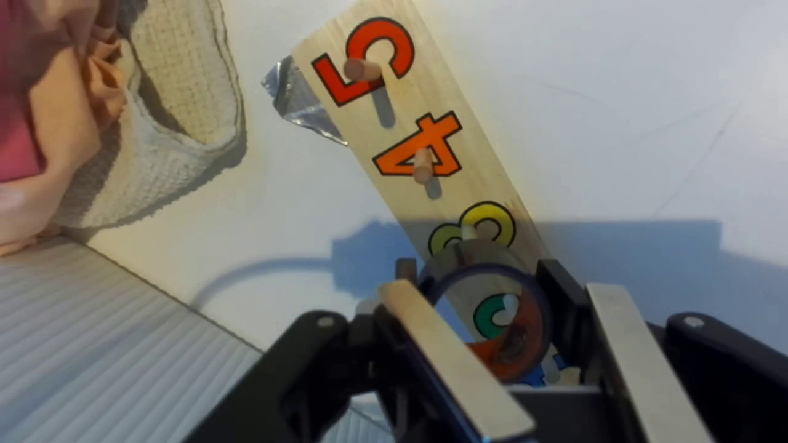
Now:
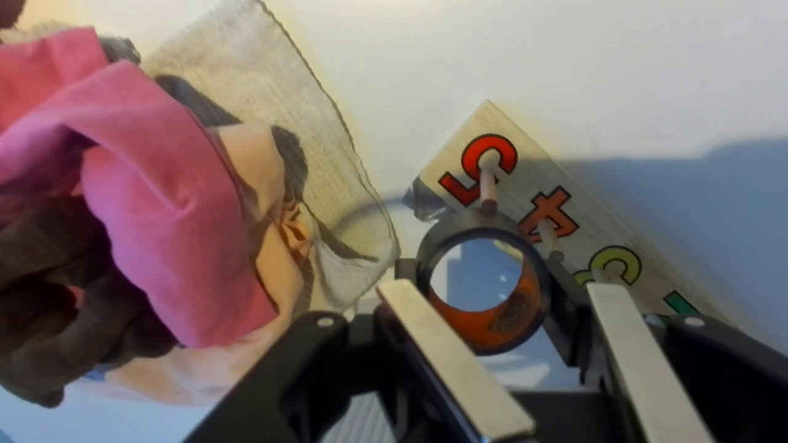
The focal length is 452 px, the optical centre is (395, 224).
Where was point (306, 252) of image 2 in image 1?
[116, 110]
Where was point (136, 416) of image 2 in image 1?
out of view
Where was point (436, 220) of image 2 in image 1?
[299, 122]
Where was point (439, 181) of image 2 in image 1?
[313, 63]
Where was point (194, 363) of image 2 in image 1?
out of view
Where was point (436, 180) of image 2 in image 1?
[310, 61]
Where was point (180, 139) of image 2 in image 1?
out of view
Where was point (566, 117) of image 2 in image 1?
[481, 33]
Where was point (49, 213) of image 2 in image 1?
out of view
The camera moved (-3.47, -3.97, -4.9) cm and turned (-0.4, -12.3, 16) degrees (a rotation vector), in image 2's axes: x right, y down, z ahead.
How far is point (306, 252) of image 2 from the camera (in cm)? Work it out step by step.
Same point in image 1: (116, 110)
Lens distortion: small
With the camera's turn undone = (116, 110) rotated by (0.4, 12.3, -16) degrees = (217, 179)
Disparity in x = 217 - 306 = -89 px
Pixels from centre = 217 - 395 = -178 px
Depth = (focal length * move right - pixels from centre * move ahead) / disparity = (452 * (-3.47) - (-178) * (-4.9)) / (-89) = (-1568.44 - 872.2) / (-89) = -2440.64 / (-89) = 27.4 cm
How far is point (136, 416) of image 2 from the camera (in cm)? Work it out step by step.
Same point in image 1: out of view, so can't triangulate
Estimated depth: about 40.2 cm
